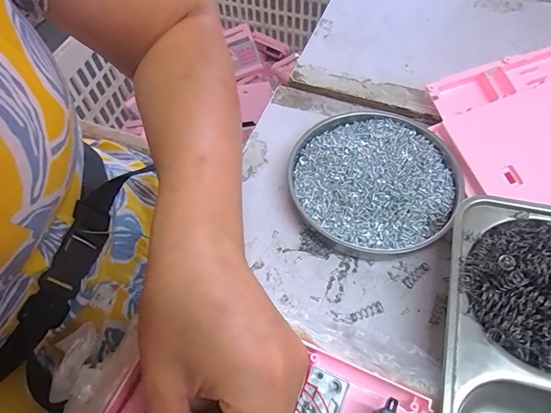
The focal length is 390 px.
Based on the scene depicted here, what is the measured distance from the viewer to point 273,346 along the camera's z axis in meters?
0.165

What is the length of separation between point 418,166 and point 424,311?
0.118 metres

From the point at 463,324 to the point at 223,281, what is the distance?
0.498 ft

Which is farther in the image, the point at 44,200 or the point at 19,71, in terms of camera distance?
the point at 44,200

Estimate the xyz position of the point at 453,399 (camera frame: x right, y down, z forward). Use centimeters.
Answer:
(9.9, 10.8, 21.7)

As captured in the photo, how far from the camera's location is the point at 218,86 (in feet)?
0.895

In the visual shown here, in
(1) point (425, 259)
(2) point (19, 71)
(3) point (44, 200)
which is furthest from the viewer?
(1) point (425, 259)

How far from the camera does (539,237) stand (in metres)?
0.252

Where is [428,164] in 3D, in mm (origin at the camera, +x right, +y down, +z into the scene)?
(127, -35, 323)

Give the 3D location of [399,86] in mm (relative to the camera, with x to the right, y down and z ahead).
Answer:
(124, -119, 387)

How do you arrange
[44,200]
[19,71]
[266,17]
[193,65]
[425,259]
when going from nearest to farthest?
[19,71] < [44,200] < [193,65] < [425,259] < [266,17]

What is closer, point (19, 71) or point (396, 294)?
point (19, 71)

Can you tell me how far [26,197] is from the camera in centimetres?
20.6

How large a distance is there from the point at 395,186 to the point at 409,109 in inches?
3.78

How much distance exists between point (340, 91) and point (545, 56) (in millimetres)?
185

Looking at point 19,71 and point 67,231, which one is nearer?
point 19,71

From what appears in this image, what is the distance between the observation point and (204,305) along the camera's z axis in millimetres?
170

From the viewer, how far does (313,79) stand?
0.394 meters

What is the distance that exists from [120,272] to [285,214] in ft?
0.518

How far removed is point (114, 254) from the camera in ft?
1.134

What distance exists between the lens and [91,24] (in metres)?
0.268

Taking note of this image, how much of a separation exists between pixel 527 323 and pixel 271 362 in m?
0.160

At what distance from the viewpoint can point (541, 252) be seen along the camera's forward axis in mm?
244
